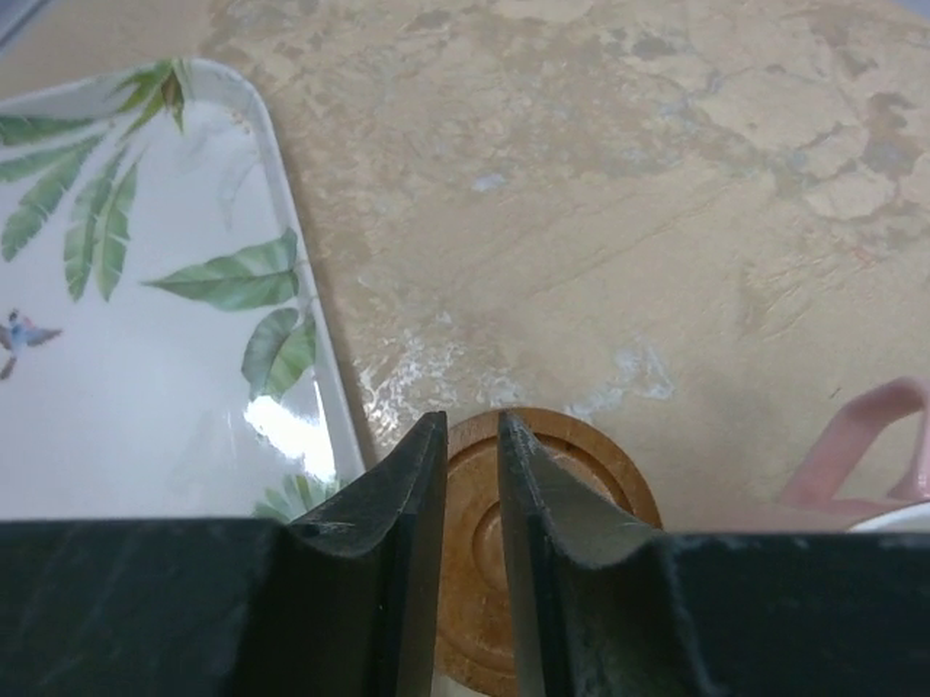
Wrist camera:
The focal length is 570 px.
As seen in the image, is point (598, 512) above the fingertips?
No.

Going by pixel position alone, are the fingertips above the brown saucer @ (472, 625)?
Yes.

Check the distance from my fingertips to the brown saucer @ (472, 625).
I'd put it at 11.1 centimeters.

